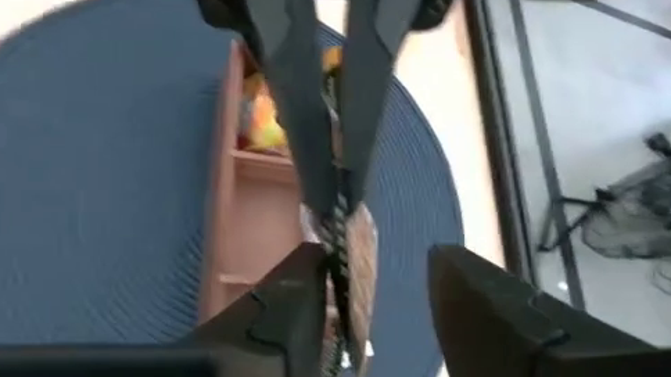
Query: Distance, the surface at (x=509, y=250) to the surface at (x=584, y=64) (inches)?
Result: 77.2
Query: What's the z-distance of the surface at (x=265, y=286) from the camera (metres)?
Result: 0.077
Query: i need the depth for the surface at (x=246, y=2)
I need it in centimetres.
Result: 9.1
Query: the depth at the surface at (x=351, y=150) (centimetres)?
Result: 9.4
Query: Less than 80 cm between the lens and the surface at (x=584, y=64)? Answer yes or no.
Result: no
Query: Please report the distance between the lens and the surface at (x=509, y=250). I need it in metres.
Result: 0.407
